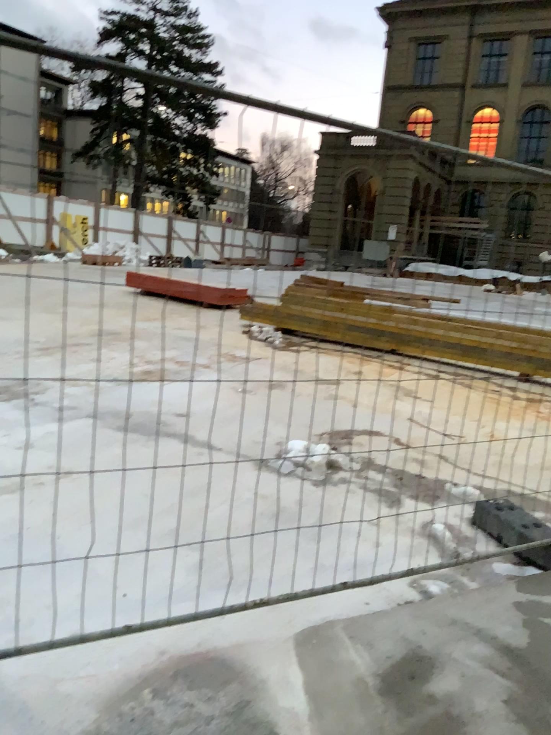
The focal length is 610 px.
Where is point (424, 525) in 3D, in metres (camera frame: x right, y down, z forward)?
(0.87, 0.96, 3.54)

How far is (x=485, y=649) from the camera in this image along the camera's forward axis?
95.4 inches

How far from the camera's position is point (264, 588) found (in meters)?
2.59

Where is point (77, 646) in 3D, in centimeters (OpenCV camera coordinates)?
(-71, 104, 220)

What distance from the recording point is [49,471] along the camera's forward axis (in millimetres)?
3686

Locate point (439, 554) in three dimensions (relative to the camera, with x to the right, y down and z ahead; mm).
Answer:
(870, 1028, 3221)

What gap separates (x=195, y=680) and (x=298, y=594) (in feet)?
2.15

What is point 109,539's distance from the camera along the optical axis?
289 cm

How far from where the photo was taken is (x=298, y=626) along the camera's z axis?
2.49 metres

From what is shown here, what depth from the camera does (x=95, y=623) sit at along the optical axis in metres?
2.39

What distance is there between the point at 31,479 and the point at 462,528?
2531mm

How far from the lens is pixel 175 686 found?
211 centimetres

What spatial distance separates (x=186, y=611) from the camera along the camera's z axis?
94.8 inches

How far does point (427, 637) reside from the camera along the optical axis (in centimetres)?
247
